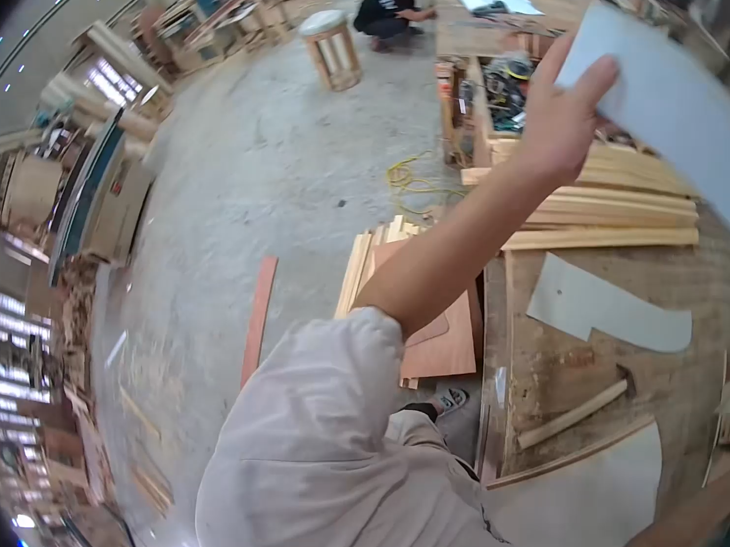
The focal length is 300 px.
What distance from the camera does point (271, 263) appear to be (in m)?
1.618

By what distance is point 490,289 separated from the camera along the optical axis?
1.061 meters

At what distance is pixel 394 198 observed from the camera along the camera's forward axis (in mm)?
1581

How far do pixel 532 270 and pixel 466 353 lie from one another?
1.789 ft

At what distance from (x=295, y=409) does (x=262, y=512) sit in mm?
82

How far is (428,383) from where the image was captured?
1237mm

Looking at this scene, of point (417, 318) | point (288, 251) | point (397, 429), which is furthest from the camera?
point (288, 251)

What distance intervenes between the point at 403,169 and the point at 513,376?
1266 millimetres

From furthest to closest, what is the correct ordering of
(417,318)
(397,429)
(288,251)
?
(288,251)
(397,429)
(417,318)

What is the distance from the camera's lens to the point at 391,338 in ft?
0.922

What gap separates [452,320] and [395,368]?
925 mm

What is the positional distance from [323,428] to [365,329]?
0.112 m

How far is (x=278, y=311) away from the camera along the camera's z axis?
1563mm

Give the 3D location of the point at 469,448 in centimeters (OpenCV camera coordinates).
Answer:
(46.4, 82.1, 117.3)

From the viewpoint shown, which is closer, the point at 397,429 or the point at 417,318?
the point at 417,318

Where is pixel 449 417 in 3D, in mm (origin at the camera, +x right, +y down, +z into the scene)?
(363, 647, 1197)

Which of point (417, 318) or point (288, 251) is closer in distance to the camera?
point (417, 318)

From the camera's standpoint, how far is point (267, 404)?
0.636 feet

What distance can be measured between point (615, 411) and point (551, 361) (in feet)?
0.778

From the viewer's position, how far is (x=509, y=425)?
1.827ft

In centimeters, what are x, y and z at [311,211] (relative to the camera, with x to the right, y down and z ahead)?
(-30.2, -34.1, 164.9)

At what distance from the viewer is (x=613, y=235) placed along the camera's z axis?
1.764ft
